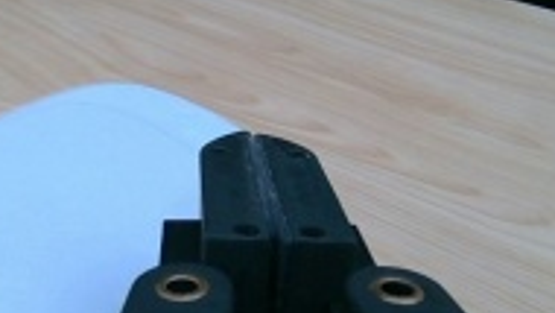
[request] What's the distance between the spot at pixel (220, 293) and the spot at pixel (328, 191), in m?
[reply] 0.026 m
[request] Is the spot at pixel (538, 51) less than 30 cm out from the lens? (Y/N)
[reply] N
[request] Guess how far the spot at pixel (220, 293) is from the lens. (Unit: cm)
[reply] 7.1 cm
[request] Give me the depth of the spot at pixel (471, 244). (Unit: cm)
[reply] 29.9 cm
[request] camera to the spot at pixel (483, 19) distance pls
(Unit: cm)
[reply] 49.0 cm
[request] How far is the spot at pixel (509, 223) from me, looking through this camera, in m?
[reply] 0.312 m
